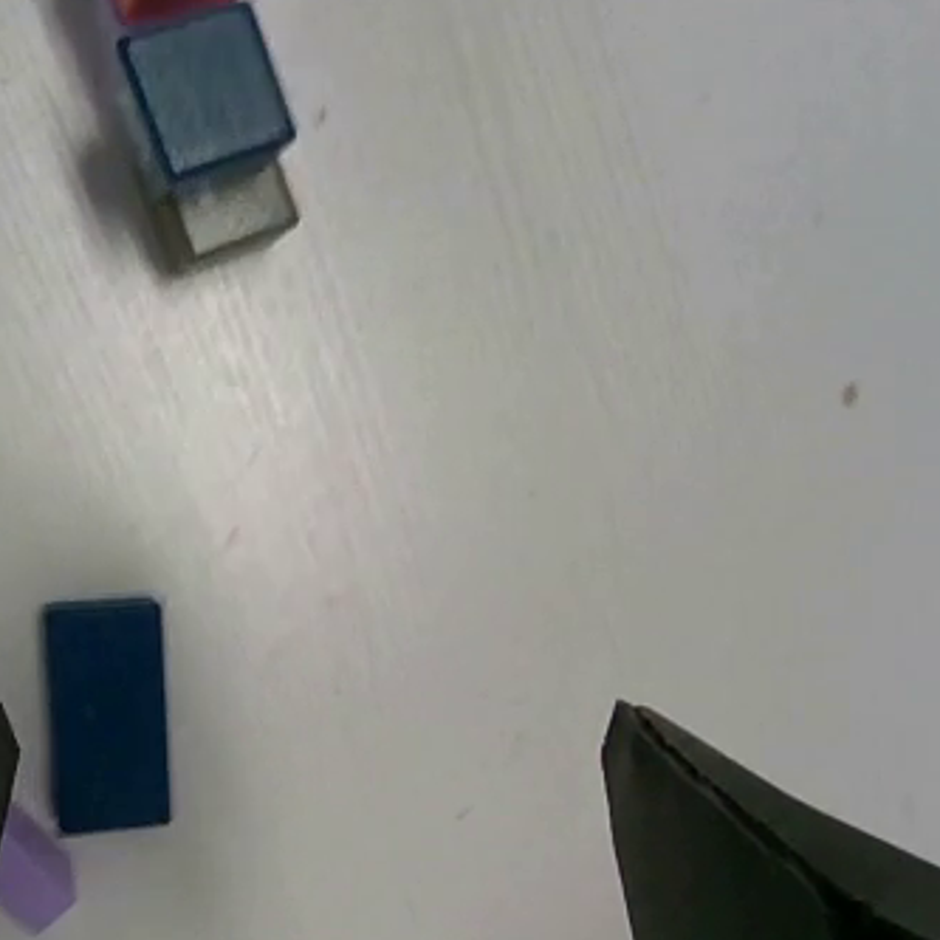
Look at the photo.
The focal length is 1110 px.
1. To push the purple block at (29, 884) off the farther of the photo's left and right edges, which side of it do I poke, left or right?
left
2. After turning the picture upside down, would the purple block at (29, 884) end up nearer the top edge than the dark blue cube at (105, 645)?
yes
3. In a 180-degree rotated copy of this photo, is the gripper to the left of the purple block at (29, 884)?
yes
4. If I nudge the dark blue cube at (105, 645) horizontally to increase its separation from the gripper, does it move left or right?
left
